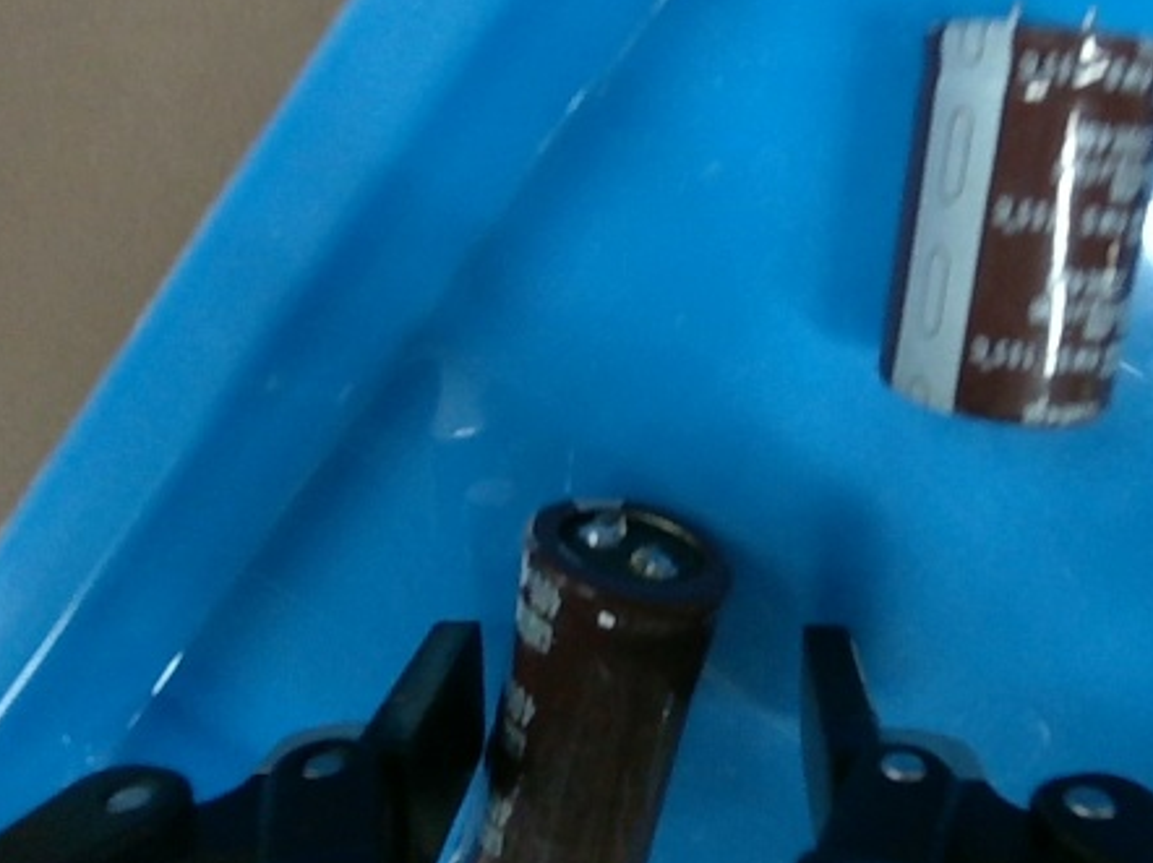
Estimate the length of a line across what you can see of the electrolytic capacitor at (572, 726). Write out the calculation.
Physical size ≈ 2.4 cm
Endpoints: (498, 711), (677, 749)
Size in the image = √((677 − 498)² + (749 − 711)²) = 183 px
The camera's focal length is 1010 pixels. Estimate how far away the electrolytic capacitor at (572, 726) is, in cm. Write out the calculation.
Distance from the camera = focal length × physical size ÷ size in the image = 1010 × 2.4 ÷ 183 = 13.2 cm
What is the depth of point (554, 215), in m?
0.14
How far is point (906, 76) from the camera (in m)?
0.14
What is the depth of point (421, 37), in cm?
11.0
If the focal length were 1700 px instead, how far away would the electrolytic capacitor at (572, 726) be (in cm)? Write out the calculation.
Distance from the camera = focal length × physical size ÷ size in the image = 1700 × 2.4 ÷ 183 = 22.3 cm
